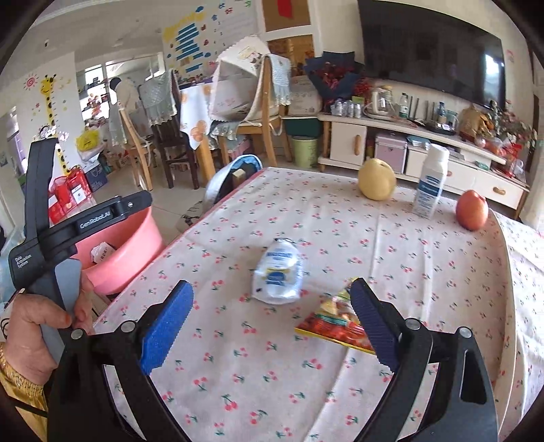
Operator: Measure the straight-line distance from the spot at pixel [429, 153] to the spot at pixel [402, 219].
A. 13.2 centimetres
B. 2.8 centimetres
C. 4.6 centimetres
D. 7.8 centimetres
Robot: A
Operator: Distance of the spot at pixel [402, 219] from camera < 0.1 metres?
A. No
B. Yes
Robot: A
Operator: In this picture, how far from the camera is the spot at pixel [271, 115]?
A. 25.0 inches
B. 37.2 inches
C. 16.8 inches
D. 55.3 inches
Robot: D
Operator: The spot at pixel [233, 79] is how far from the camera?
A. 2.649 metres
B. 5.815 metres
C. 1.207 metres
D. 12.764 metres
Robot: C
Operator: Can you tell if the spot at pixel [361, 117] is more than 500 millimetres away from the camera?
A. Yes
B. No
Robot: A
